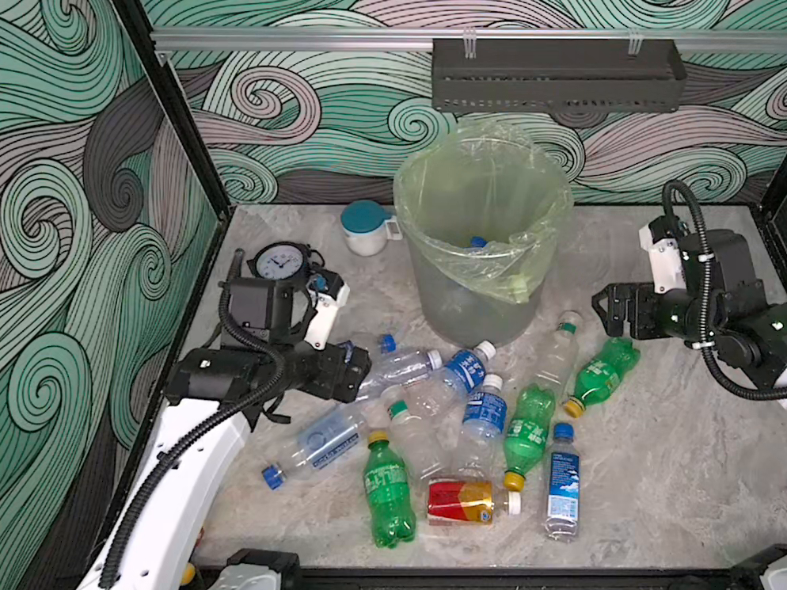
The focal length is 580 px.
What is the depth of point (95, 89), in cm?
86.7
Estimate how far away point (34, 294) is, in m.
0.749
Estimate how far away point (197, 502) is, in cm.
45.9
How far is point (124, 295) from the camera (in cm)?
94.5
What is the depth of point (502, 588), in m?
0.784
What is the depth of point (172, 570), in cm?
42.9
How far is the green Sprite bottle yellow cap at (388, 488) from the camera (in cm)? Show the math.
Edges: (379, 431), (396, 545)
Actual span ≈ 16.2 cm
Apparent span = √((396 - 379)² + (545 - 431)²) = 115 px
Distance from the camera = focal length × actual span / apparent span = 580 × 16.2 / 115 = 81.7 cm
